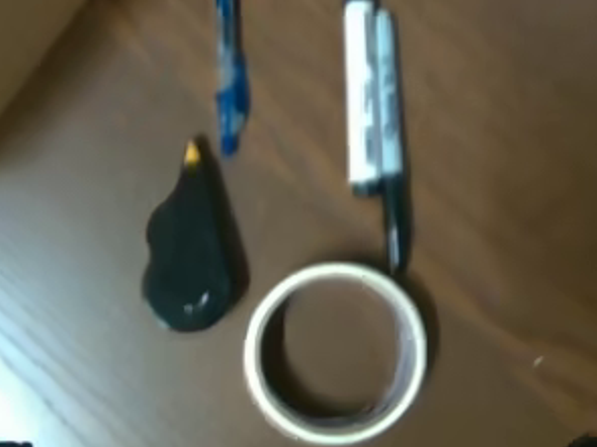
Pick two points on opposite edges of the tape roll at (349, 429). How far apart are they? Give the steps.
Actual span ~ 9.1 cm
Opposite edges: (243, 354), (425, 354)
Span in pixels = 425 - 243 = 182 px
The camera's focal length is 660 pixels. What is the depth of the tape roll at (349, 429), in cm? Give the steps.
Depth = focal length * actual span / span in pixels = 660 * 9.1 / 182 = 33.0 cm
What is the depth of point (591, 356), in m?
0.358
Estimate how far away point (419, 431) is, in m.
0.353
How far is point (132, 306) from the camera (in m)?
0.346
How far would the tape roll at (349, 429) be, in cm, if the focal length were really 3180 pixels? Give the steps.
Depth = focal length * actual span / span in pixels = 3180 * 9.1 / 182 = 159.0 cm
